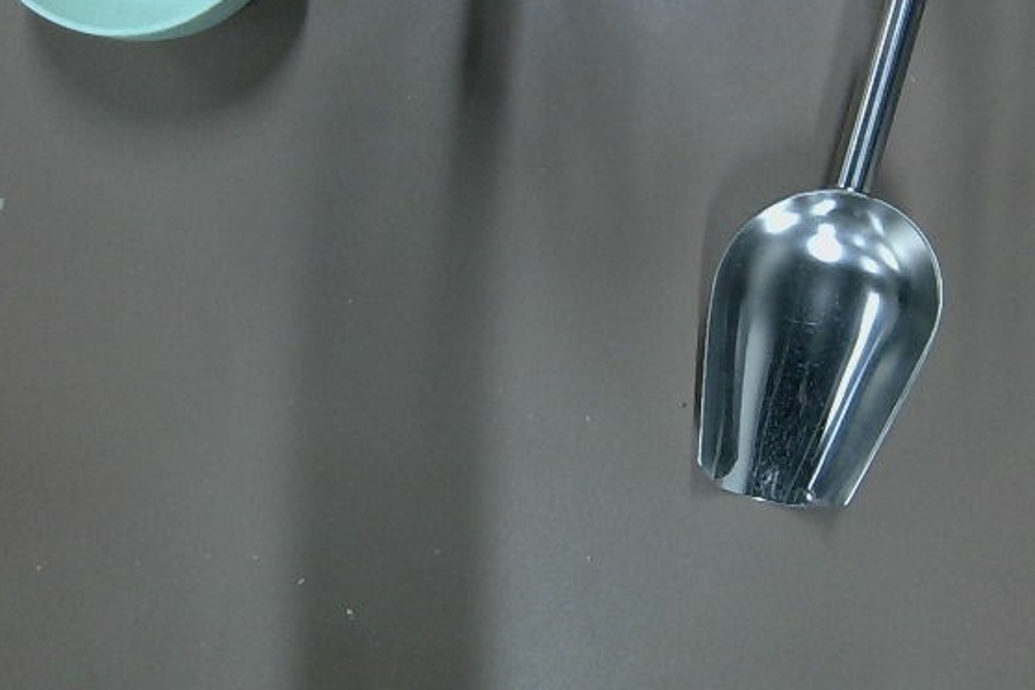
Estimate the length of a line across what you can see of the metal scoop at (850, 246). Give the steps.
True size ~ 8.0 cm
Edges: (771, 207), (939, 291)
Size in the image = sqrt((939 - 771)**2 + (291 - 207)**2) = 188 px
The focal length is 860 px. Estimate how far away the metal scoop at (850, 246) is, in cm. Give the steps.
Depth = focal length * true size / size in the image = 860 * 8.0 / 188 = 36.6 cm
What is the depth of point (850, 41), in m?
0.41
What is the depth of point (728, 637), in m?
0.40
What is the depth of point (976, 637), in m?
0.40
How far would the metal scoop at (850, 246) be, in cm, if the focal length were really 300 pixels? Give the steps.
Depth = focal length * true size / size in the image = 300 * 8.0 / 188 = 12.8 cm
